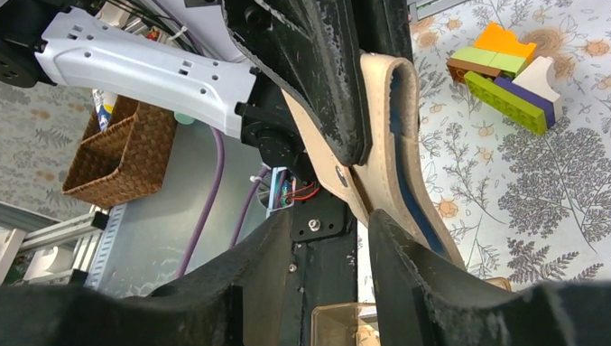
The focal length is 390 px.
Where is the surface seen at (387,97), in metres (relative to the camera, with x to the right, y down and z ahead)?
(0.020, -0.019, 0.094)

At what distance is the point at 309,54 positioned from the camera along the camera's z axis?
118 mm

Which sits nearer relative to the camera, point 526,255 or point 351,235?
point 526,255

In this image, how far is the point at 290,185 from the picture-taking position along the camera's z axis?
20.23 inches

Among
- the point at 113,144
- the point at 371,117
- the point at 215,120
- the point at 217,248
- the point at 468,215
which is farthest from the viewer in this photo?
the point at 113,144

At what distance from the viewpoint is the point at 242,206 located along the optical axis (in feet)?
1.80

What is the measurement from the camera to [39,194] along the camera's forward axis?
6.161ft

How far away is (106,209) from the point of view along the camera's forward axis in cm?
75.0

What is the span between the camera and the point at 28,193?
1.84 metres

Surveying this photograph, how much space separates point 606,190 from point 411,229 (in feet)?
0.96

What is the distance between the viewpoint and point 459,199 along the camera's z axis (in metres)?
0.38

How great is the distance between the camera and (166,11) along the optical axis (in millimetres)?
671

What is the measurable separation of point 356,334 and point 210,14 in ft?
1.89

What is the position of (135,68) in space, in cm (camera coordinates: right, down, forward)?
(-15.9, -9.9, 37.6)

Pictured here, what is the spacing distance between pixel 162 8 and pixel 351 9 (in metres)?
0.66

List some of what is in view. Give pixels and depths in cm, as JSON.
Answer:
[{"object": "tan folded leather-like pouch", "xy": [392, 128], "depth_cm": 10.4}, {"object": "wicker basket", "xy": [126, 151], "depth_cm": 63.6}]

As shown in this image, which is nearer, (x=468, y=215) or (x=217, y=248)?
(x=468, y=215)

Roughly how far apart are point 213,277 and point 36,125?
222.6 centimetres
